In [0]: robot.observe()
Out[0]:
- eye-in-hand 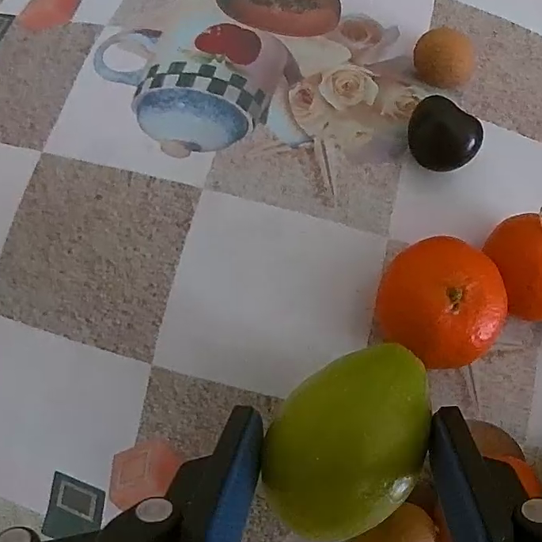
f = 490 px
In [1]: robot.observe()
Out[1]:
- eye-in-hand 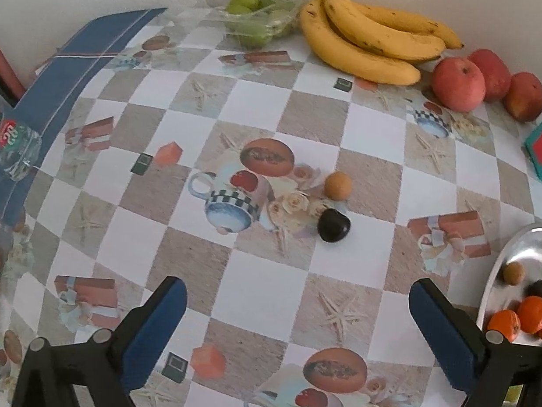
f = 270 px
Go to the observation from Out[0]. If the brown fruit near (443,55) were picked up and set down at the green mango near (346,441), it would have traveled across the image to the left.
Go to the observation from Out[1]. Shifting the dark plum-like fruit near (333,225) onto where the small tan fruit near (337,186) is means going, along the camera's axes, 0.01 meters right, 0.03 meters up and 0.01 meters forward.
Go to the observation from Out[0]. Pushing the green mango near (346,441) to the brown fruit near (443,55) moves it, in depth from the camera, farther
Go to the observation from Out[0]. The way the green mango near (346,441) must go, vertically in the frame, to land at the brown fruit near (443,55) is up.
